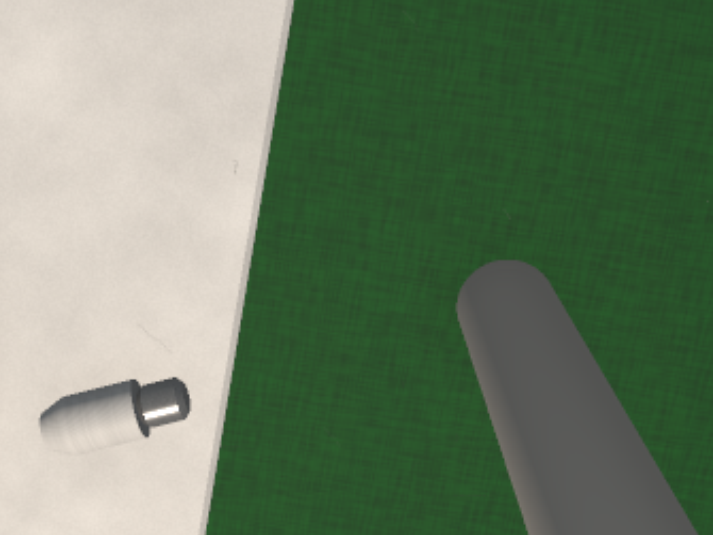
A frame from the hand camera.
the plug at (x=111, y=414) vs the surface at (x=365, y=99) nearer: The plug at (x=111, y=414).
the surface at (x=301, y=297) z distance from camera: 1134 mm.
camera range gap the surface at (x=620, y=261) over the surface at (x=135, y=258): 775 mm.
distance from camera to the surface at (x=688, y=297): 1145 mm.
the surface at (x=450, y=231) depth: 1120 mm.
the surface at (x=94, y=431) depth: 355 mm.
Euclidean distance the plug at (x=111, y=414) to the surface at (x=620, y=261): 839 mm.
